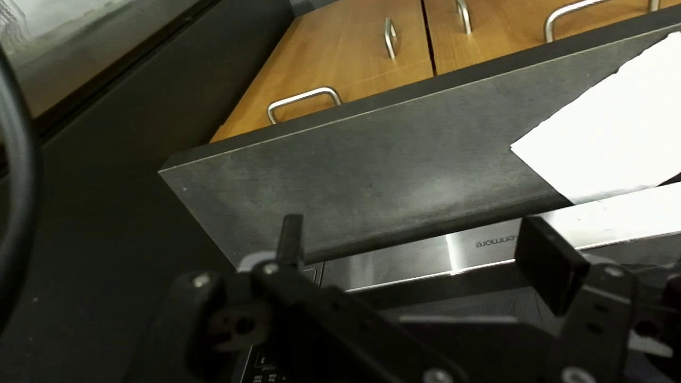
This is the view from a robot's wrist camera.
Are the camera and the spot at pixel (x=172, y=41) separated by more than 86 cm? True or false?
false
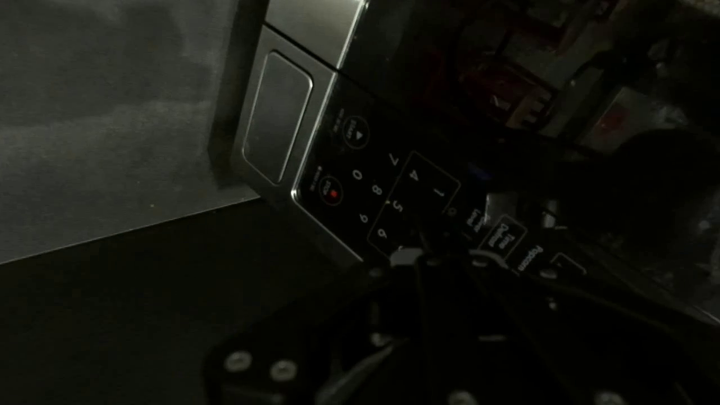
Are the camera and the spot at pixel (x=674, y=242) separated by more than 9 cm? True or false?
true
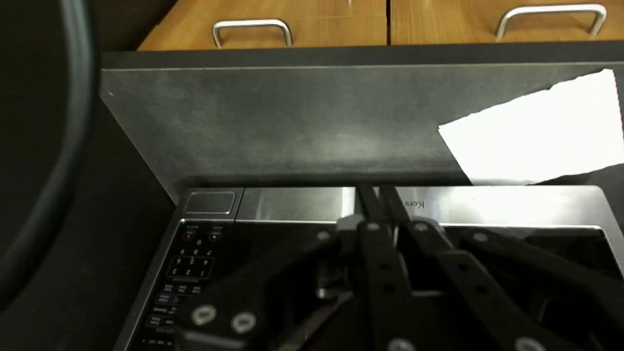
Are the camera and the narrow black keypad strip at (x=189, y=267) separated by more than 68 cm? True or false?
false
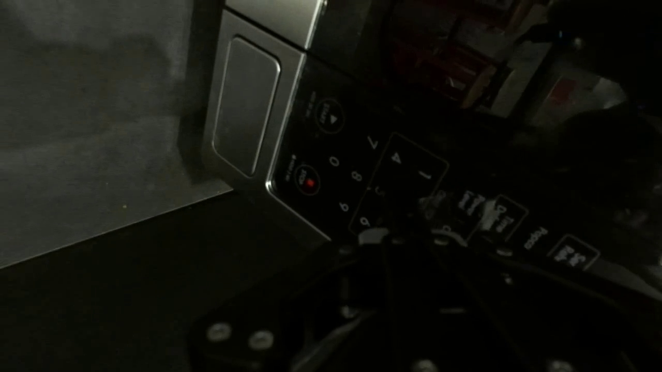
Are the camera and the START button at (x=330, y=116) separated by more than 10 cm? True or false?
true
